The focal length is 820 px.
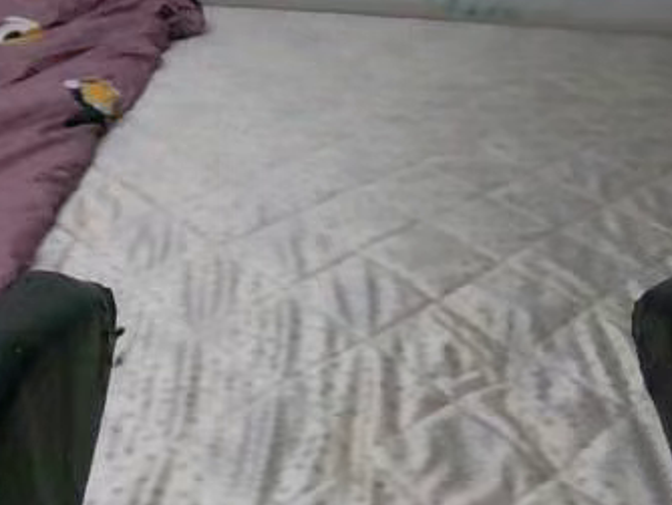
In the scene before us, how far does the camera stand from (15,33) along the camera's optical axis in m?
1.09

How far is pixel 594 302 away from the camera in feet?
2.40

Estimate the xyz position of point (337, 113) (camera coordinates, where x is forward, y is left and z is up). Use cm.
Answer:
(102.3, 0.0, 17.2)

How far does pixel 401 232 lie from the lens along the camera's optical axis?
2.650ft

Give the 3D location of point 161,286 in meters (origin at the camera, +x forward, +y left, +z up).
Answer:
(0.718, 0.153, -0.031)

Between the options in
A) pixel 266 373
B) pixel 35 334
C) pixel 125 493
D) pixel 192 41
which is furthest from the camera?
pixel 192 41

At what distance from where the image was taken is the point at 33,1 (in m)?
1.13

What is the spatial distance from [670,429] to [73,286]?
7.3cm

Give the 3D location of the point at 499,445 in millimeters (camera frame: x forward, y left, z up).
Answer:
(587, -116, -138)

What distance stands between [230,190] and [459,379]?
1.119ft

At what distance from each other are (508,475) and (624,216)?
15.48 inches

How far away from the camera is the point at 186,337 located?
664 millimetres

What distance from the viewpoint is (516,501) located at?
1.791 ft

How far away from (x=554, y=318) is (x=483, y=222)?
0.16 m

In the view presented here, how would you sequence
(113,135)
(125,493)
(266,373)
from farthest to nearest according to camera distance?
(113,135) > (266,373) > (125,493)

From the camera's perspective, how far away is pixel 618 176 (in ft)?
3.06

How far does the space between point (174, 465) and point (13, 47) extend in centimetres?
70.8

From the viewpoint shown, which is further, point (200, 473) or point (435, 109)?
point (435, 109)

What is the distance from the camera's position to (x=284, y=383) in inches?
24.64

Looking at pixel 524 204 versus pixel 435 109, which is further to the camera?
pixel 435 109

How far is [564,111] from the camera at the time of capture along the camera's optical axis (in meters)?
1.07

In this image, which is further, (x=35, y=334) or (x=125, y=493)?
(x=125, y=493)

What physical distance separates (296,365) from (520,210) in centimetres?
33.4
